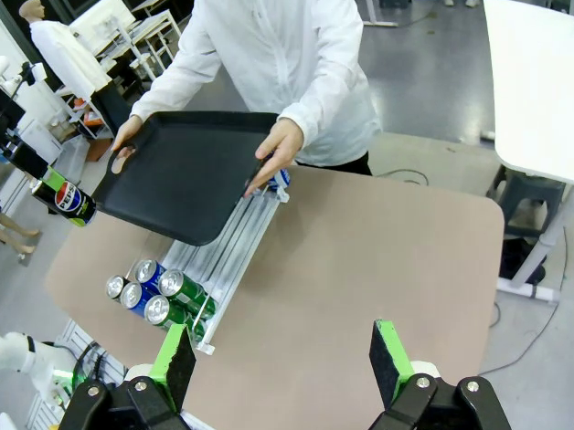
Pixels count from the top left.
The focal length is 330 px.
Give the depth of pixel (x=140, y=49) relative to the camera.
311.9 centimeters or so.
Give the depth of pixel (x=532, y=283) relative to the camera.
124.4 centimeters or so.
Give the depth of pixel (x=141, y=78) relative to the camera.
318.7 centimeters or so.
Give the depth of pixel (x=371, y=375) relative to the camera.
48.4 centimeters or so.
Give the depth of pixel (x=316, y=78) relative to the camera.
61.1 centimeters or so.
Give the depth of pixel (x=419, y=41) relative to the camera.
254.5 centimeters or so.
